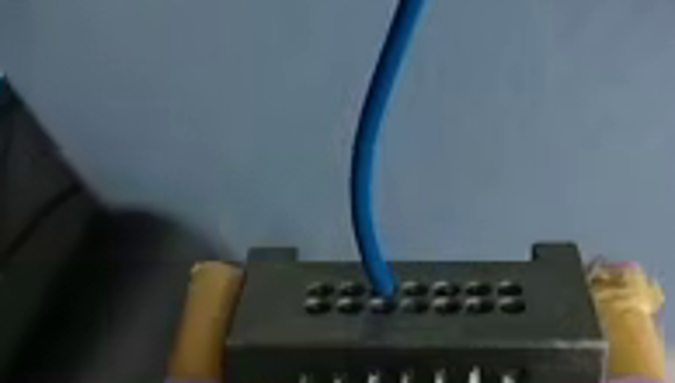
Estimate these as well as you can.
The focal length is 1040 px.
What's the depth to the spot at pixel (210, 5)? ~657 mm.
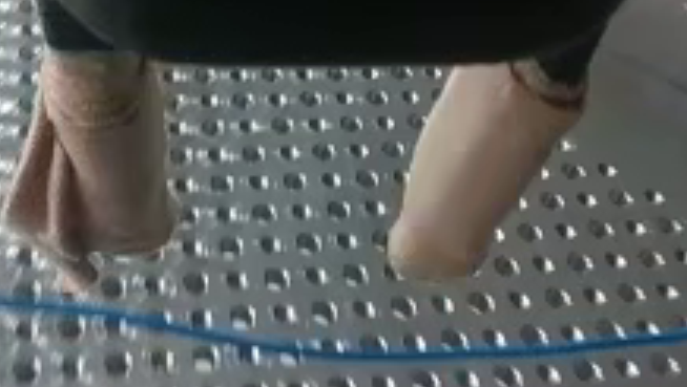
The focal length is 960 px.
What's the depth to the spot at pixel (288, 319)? ~326 mm.
